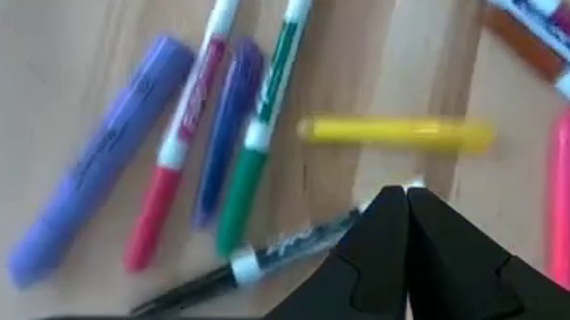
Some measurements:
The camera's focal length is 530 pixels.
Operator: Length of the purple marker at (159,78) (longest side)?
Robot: Around 5 inches.
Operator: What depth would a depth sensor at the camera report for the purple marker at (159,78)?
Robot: Around 9 inches.
